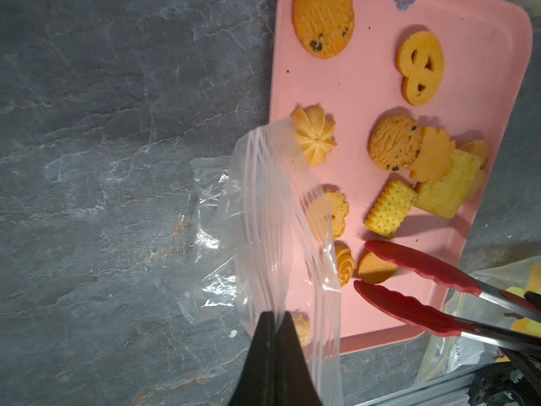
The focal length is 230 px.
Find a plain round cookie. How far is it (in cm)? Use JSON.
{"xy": [324, 19], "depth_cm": 14.3}
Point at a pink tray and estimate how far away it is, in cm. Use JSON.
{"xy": [484, 30], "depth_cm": 18.2}
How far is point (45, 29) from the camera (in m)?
0.12
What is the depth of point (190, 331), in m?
0.20
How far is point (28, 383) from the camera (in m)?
0.17
